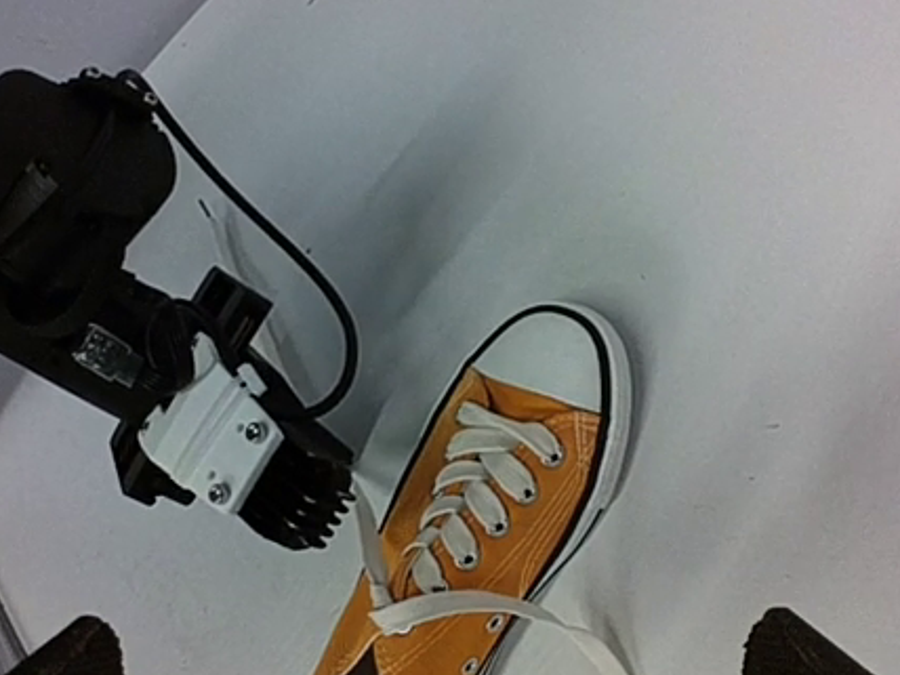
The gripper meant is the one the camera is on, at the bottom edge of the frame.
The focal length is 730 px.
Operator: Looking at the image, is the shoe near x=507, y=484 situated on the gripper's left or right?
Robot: right
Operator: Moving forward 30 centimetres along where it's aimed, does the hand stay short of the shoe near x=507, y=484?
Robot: No.
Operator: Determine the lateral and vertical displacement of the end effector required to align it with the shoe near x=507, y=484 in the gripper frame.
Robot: 2.5 centimetres to the right; 9.3 centimetres down.
